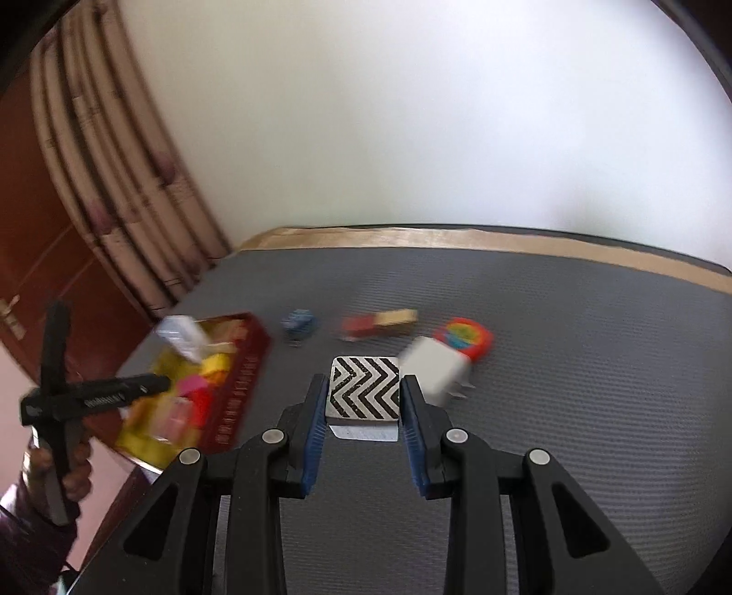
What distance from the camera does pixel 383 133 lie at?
41.4cm

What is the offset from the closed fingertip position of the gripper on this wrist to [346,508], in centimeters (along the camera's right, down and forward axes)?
(-1.7, 13.1, 7.1)

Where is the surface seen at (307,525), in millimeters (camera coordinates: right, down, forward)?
(-51, 188, 195)

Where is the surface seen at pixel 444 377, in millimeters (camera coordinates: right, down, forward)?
(68, 56, 232)

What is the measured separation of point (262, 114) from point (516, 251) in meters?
0.57

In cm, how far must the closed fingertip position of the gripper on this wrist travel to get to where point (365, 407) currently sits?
2.2

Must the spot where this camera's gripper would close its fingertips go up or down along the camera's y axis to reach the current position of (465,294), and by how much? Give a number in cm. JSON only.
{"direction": "up", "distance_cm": 6.0}

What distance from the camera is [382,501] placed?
19.7 centimetres

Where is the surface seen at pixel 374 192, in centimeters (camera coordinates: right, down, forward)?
(1.8, -23.5, 51.6)

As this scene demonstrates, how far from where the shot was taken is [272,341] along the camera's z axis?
15.62 inches

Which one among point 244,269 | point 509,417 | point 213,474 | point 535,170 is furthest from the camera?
point 244,269

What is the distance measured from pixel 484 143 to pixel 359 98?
0.22m

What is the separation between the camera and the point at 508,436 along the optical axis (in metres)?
0.20

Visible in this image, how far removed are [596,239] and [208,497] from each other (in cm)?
53.3

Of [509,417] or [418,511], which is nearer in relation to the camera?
[418,511]

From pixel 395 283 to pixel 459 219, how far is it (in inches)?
7.42

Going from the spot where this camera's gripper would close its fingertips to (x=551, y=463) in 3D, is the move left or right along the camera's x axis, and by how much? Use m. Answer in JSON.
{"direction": "right", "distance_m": 0.057}

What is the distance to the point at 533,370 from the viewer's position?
23.3 centimetres

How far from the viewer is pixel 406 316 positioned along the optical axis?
31.1 centimetres

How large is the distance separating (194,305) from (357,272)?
417mm

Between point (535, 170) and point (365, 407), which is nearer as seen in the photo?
point (365, 407)

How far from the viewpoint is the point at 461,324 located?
280 mm

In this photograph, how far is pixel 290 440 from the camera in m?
0.08

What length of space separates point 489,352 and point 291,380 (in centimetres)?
22.9

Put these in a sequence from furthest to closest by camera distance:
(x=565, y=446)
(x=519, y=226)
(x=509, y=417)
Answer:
(x=519, y=226), (x=509, y=417), (x=565, y=446)

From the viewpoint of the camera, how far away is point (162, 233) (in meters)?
0.77

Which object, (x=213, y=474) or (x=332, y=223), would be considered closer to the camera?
(x=213, y=474)
